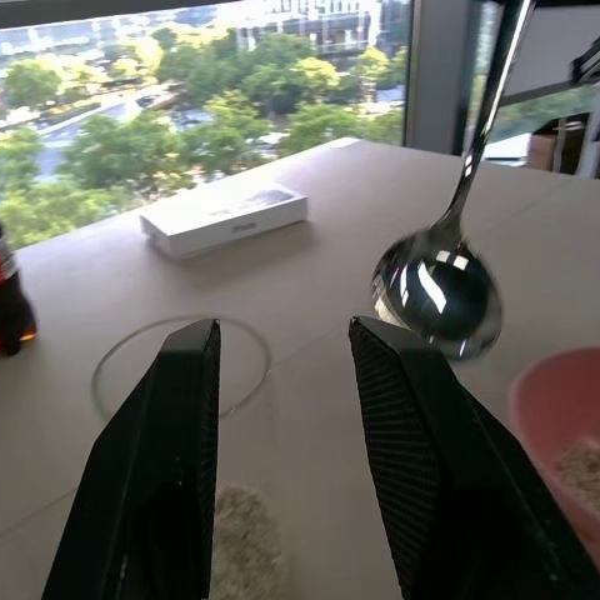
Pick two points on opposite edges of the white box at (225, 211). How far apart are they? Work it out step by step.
True span ≈ 18.2 cm
Opposite edges: (147, 237), (295, 190)
Apparent span = √((295 - 147)² + (237 - 190)²) = 155 px
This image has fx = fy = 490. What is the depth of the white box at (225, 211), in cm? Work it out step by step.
Depth = focal length · true span / apparent span = 490 · 18.2 / 155 = 57.5 cm
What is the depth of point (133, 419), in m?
0.068
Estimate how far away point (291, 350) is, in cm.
35.3
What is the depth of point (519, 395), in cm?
25.6
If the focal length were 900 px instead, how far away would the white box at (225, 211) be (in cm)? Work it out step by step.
Depth = focal length · true span / apparent span = 900 · 18.2 / 155 = 105.7 cm
